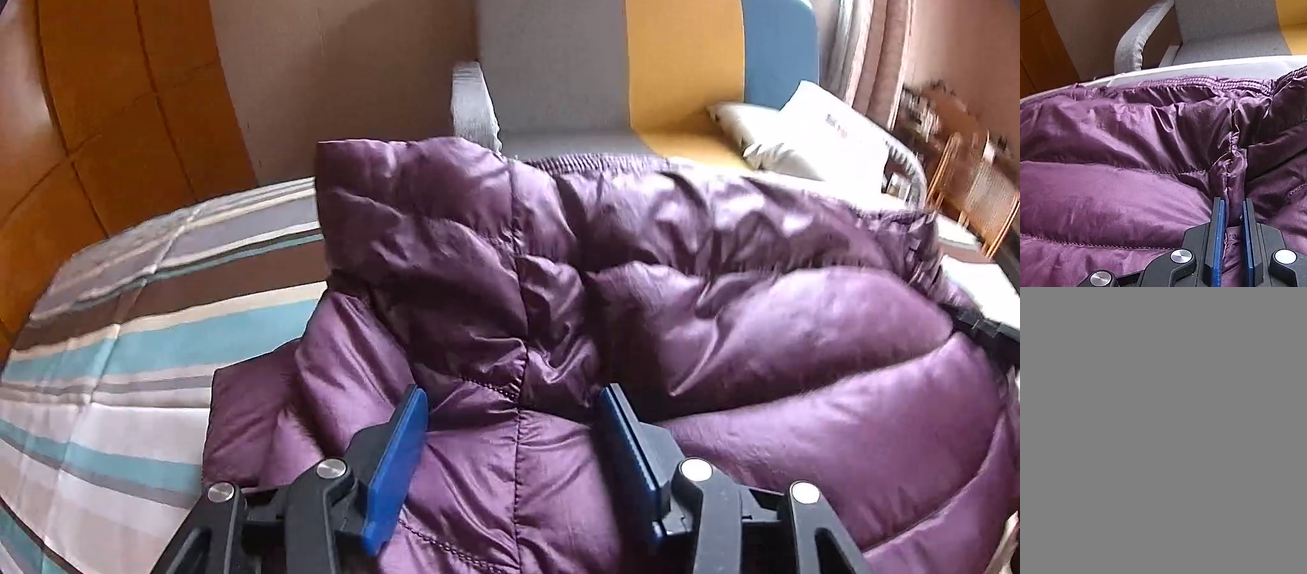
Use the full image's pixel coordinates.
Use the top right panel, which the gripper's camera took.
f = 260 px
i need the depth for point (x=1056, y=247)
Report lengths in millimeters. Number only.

123

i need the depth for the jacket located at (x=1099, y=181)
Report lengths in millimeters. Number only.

150

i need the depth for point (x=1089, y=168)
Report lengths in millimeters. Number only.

164

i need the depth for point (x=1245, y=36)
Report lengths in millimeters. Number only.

830

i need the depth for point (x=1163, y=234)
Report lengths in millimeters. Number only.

120

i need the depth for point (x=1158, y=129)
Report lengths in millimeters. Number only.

167

